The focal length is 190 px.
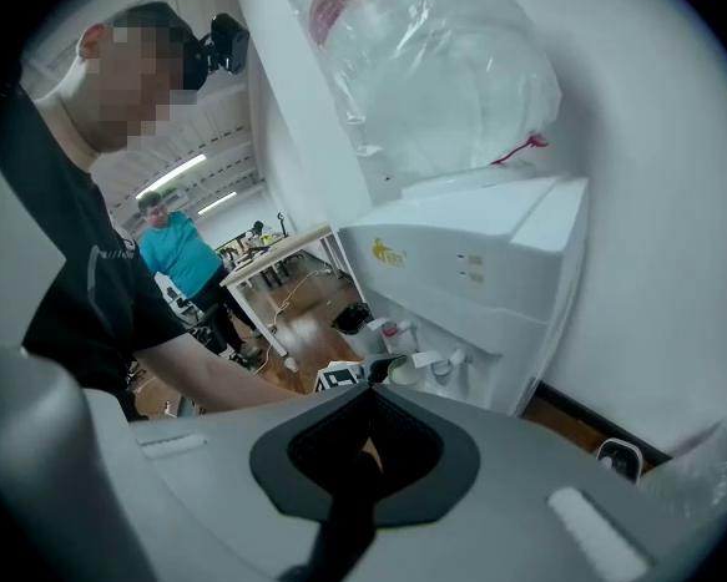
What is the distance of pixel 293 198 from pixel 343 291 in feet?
4.772

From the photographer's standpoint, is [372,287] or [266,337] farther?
[266,337]

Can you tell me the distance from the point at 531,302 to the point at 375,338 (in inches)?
40.41

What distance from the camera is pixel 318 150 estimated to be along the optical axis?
2.009 feet

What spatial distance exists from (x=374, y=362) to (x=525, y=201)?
0.394 m

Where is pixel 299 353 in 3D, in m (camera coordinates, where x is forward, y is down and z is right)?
(1.482, 0.512, -0.528)

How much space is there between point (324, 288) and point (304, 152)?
166.7 centimetres

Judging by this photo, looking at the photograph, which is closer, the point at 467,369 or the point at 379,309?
the point at 467,369

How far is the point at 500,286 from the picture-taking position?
9.8 centimetres

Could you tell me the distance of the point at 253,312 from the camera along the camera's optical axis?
4.299 ft

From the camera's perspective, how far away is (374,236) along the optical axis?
0.197 meters

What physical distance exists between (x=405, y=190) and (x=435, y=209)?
97mm

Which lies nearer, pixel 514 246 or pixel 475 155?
pixel 514 246

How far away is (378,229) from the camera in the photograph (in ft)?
0.605

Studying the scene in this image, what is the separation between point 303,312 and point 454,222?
2.054 meters

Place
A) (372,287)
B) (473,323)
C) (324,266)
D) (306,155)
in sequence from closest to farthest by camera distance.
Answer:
(473,323) < (372,287) < (306,155) < (324,266)

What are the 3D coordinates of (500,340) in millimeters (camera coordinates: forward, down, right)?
(118, 37, 101)

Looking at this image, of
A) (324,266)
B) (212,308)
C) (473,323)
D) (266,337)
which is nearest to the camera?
(473,323)

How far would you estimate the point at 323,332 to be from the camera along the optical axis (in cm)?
159.3

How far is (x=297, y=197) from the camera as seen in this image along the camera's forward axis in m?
2.163

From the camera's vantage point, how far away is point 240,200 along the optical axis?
12.655 ft

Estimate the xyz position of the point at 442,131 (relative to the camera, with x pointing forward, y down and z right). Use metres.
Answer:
(0.129, -0.142, 0.067)

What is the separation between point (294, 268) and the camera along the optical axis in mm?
3522
